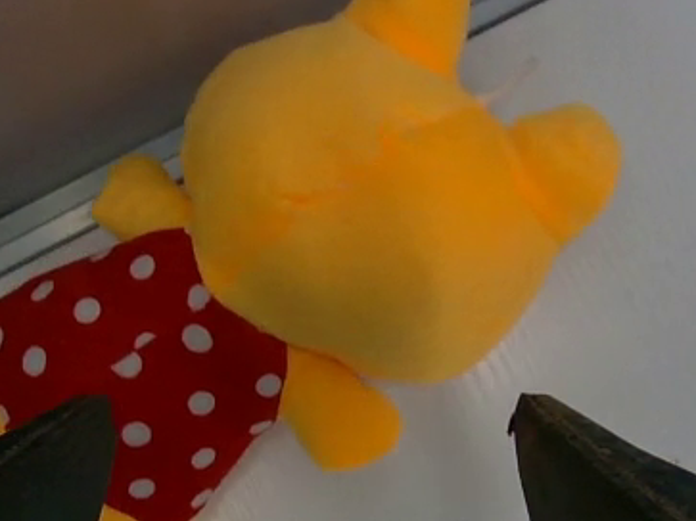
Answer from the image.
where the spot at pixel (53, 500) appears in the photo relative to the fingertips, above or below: below
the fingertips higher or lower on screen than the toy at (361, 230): lower
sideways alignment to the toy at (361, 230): right: 1.1 centimeters
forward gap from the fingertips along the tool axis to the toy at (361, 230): 5.7 centimeters
